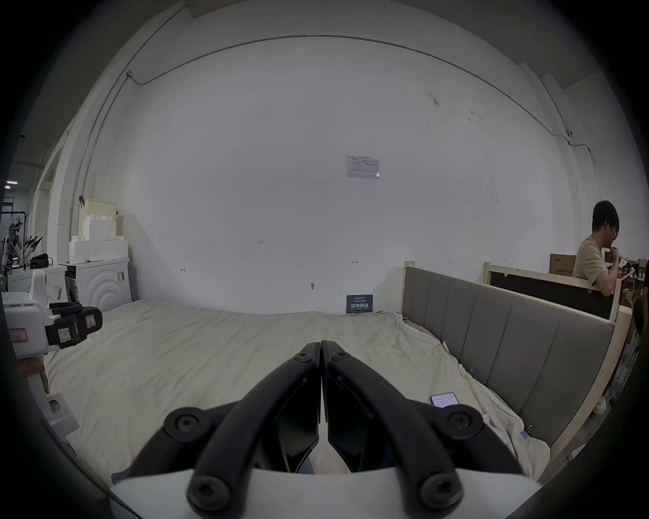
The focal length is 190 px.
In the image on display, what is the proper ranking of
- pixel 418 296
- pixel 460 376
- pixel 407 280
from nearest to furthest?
pixel 460 376
pixel 418 296
pixel 407 280

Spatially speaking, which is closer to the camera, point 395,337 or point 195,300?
point 395,337

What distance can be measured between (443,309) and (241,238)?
120.2cm

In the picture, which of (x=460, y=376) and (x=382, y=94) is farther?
(x=382, y=94)

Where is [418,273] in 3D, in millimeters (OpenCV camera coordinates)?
(504, 70, 958)

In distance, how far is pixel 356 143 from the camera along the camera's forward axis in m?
1.163

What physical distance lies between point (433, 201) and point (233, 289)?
1.533 m

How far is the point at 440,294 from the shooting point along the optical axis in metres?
0.718

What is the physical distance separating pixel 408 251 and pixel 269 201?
979mm

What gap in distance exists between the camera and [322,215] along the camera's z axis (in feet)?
3.907

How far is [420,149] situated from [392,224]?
2.154 feet

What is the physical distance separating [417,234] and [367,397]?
134.0 cm

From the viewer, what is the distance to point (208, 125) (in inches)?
43.12

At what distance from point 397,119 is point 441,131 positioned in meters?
0.418

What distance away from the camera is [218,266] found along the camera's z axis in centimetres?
118.4

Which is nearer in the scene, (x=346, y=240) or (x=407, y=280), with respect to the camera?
(x=407, y=280)

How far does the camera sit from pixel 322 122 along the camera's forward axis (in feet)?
3.739

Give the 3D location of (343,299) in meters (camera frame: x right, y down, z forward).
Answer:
(0.120, 0.257, 1.230)

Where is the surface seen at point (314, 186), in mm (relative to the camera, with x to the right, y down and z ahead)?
(-69, -477, 1175)

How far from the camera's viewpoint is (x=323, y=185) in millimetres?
1177

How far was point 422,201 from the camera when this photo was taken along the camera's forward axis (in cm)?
120.6

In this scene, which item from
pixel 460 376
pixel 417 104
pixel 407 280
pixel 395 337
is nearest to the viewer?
pixel 460 376

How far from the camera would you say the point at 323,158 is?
1163 millimetres
